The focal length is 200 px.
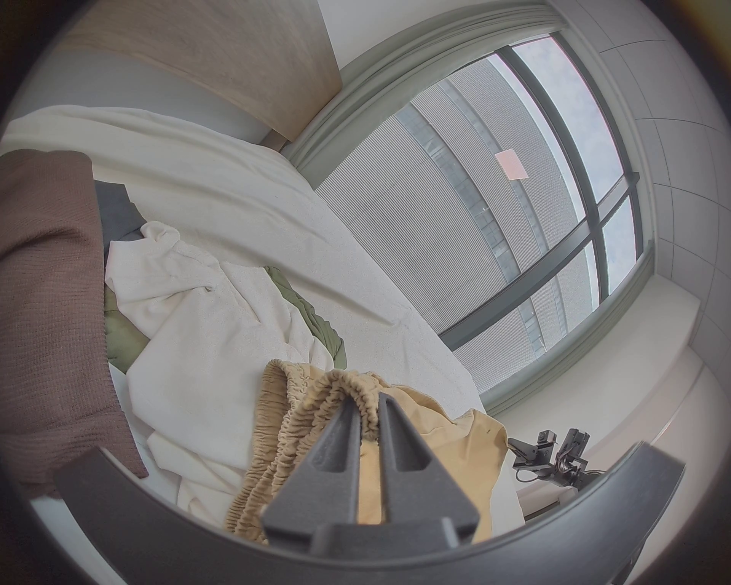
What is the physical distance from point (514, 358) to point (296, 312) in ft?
6.021

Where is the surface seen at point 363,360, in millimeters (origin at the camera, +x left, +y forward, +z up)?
(2, 343, -121)

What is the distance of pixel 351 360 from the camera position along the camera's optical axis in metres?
0.316

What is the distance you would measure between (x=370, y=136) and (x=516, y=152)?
919 millimetres

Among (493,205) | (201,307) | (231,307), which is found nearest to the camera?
(201,307)

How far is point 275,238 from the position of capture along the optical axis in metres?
0.343

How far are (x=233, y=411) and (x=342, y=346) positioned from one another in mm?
182

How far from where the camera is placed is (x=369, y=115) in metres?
0.732

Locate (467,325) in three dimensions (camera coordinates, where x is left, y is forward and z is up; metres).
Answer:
(-0.745, 1.326, -0.231)

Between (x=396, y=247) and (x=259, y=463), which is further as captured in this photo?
(x=396, y=247)

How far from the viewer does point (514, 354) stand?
4.434ft

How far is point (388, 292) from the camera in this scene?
2.589 feet

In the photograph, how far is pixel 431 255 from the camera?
1.181 m

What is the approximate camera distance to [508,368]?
1.401m

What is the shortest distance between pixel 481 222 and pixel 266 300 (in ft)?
4.254

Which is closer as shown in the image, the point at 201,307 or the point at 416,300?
the point at 201,307

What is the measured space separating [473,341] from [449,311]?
29.6 centimetres

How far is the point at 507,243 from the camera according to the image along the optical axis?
1.129 meters

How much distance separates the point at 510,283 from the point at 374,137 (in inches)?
52.18

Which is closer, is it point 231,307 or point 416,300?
point 231,307

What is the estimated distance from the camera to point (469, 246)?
1.149 meters

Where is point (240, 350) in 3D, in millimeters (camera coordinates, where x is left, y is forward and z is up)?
(94, 131, -44)

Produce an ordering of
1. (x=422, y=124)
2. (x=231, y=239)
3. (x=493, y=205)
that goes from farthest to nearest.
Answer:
(x=493, y=205), (x=422, y=124), (x=231, y=239)
